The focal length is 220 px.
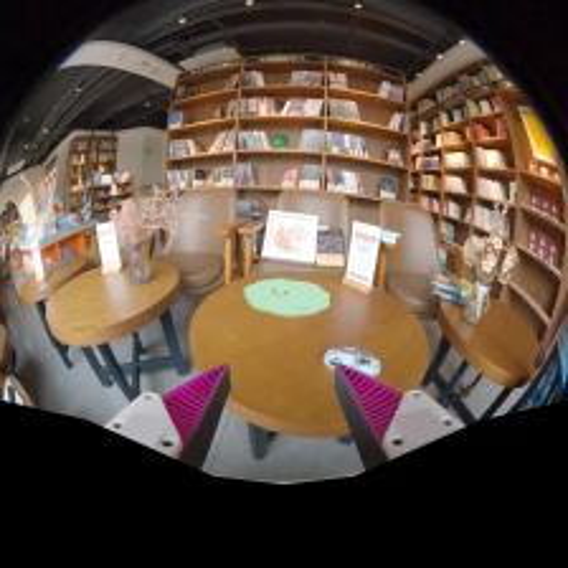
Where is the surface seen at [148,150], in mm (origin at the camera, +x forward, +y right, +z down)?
(4835, -4129, -4019)

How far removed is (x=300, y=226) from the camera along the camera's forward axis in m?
1.258

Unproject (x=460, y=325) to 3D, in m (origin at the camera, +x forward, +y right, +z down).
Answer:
(0.518, 0.551, 0.133)

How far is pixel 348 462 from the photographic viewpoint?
59.5 cm

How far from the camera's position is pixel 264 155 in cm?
215.7

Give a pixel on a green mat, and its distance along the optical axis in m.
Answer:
[287,297], 0.639 m

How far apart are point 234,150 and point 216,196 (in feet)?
3.052

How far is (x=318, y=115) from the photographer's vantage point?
166.2 cm

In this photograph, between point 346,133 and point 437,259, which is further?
point 346,133

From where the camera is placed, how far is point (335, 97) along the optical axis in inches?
64.77

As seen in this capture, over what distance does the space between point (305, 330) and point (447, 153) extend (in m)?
3.474

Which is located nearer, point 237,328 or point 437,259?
point 237,328

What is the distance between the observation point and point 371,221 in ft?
7.644

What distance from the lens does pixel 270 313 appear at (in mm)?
564

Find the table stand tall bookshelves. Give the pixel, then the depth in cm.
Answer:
(285,133), 201.6 cm

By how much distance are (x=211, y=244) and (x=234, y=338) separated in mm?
1034

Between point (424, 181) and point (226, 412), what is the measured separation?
4.153 m

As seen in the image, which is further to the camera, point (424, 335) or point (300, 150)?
point (300, 150)

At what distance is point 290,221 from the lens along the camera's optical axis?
1.267 m
